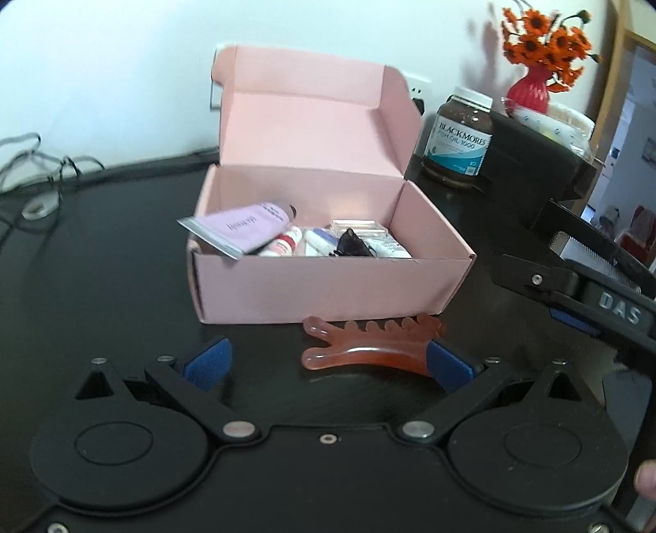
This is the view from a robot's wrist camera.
- real distance pixel <475, 294> to pixel <256, 244>: 19.6 centimeters
- pixel <94, 204> range from camera: 25.8 centimeters
- depth to pixel <536, 413>: 5.5 centimeters
- pixel <475, 294> camera range: 25.3 centimeters
- depth at pixel <356, 125>: 28.8 centimeters
